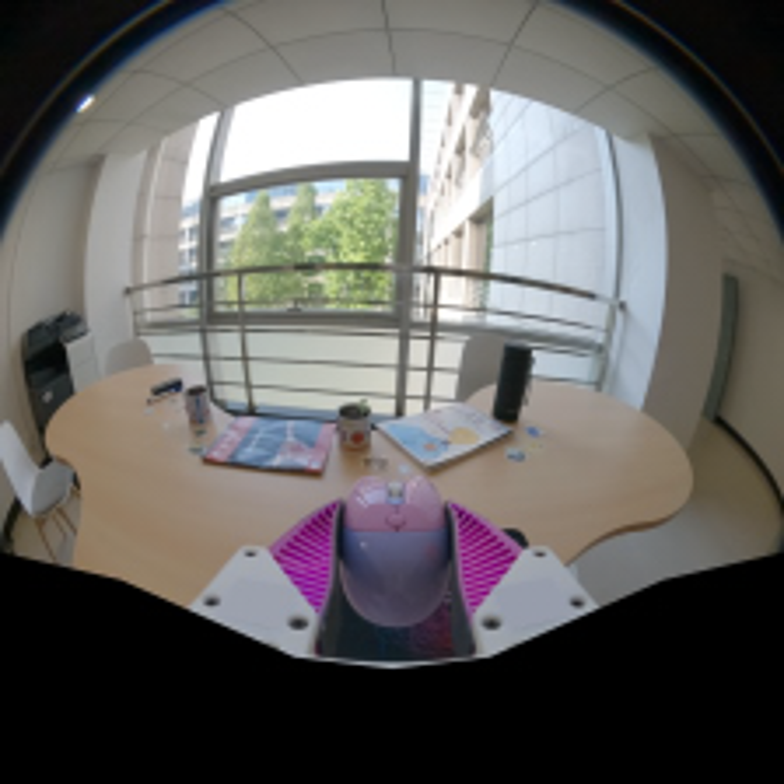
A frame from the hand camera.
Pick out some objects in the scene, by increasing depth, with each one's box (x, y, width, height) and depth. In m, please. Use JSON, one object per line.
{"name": "white mug", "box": [336, 406, 35, 42], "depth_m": 0.620}
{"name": "blue and red magazine", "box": [203, 416, 133, 56], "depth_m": 0.634}
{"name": "white mug", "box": [186, 385, 24, 42], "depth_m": 0.669}
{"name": "white illustrated magazine", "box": [378, 402, 133, 67], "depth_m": 0.689}
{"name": "black cylindrical bottle", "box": [494, 343, 38, 81], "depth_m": 0.751}
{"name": "white chair", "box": [455, 332, 53, 70], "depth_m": 1.493}

